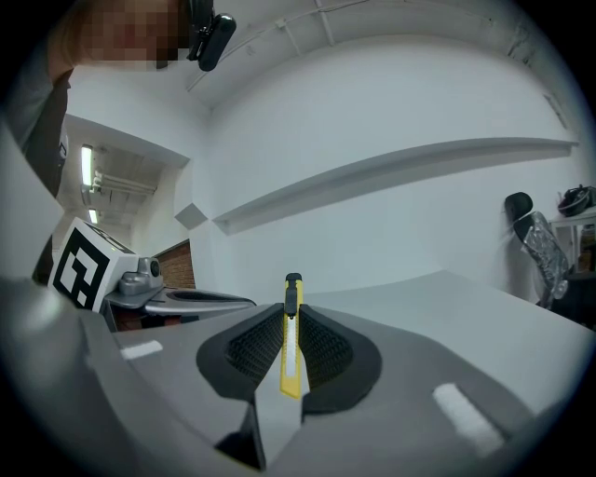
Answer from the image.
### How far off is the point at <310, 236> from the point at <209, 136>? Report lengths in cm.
156.7

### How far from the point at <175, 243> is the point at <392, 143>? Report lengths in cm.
230.3

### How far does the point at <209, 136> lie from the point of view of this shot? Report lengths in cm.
121.7

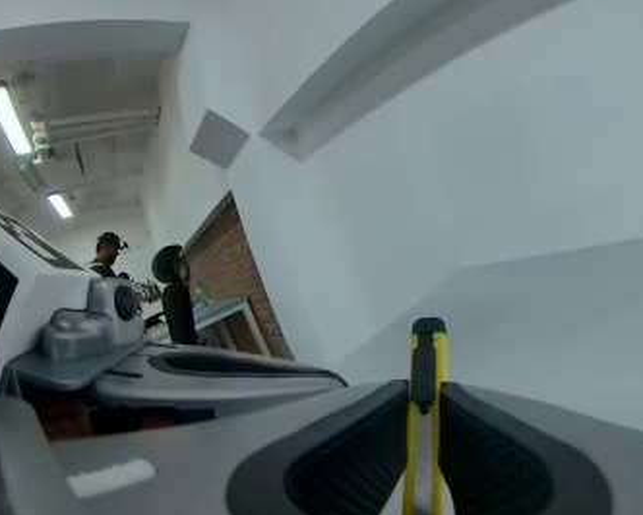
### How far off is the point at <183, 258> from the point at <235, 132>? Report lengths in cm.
65.8

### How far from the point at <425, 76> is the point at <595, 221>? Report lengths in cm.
57.6

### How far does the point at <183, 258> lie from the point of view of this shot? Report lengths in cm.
148.4

